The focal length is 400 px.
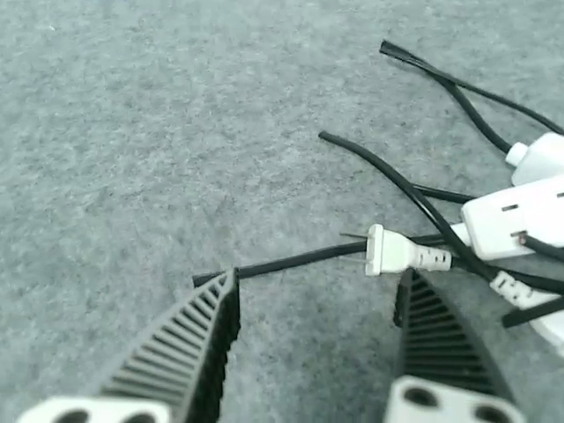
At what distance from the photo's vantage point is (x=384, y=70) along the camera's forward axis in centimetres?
28.8

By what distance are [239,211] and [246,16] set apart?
0.646ft

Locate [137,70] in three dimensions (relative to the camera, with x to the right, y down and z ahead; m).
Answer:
(-0.107, -0.106, 0.299)

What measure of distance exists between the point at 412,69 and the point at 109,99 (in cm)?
21.7

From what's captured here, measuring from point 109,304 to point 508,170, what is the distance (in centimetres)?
23.1

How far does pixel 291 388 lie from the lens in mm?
171

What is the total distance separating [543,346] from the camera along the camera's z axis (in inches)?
6.97

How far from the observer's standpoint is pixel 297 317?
0.189 metres

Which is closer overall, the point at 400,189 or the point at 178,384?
the point at 178,384

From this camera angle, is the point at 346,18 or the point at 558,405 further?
the point at 346,18

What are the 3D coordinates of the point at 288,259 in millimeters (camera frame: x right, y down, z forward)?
(4, 24, 204)

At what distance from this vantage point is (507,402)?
75 mm

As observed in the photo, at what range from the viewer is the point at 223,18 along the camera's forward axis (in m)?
0.333

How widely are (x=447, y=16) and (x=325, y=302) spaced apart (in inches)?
10.52

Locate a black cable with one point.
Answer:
(414,198)

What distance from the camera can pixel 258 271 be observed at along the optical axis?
20.1 centimetres

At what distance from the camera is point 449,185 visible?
0.229 m

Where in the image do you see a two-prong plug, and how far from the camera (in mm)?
(388, 251), 194 mm

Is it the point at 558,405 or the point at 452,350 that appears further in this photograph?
the point at 558,405

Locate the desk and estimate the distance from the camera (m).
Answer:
(131, 132), 0.262 m
